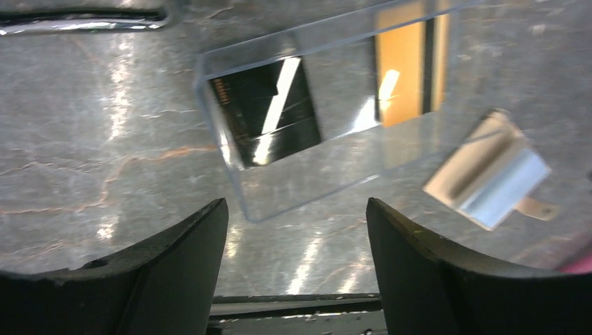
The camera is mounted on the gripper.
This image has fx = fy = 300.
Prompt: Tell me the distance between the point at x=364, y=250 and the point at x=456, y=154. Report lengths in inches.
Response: ~5.6 inches

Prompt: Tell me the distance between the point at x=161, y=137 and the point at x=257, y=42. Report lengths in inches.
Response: ~3.6 inches

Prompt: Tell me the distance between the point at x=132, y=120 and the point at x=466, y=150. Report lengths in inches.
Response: ~11.9 inches

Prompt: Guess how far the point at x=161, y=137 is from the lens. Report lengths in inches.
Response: ~8.1 inches

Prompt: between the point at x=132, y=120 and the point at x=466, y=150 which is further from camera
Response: The point at x=466, y=150

